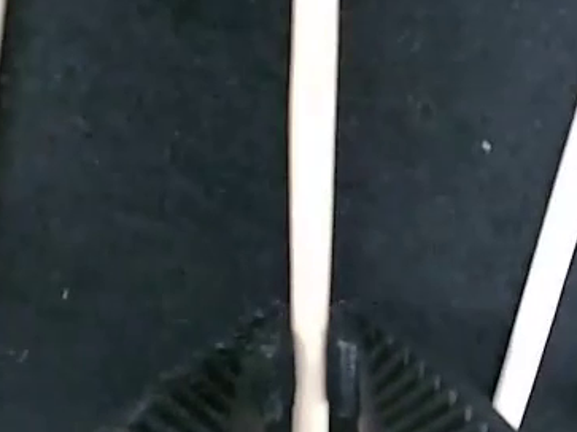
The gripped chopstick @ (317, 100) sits 118 mm from the camera.
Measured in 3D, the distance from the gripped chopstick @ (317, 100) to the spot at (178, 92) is 23 mm.
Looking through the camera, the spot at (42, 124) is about 124 mm away.
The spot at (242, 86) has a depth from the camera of 119 mm.
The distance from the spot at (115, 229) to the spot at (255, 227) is 24 mm.
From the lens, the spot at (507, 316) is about 125 mm away.
